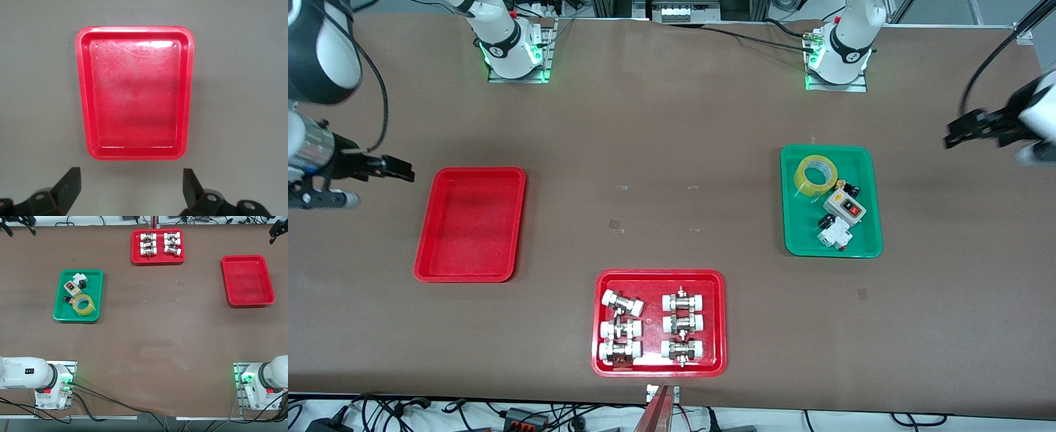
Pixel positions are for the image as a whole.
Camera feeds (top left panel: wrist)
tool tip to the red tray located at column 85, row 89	30.1 cm.
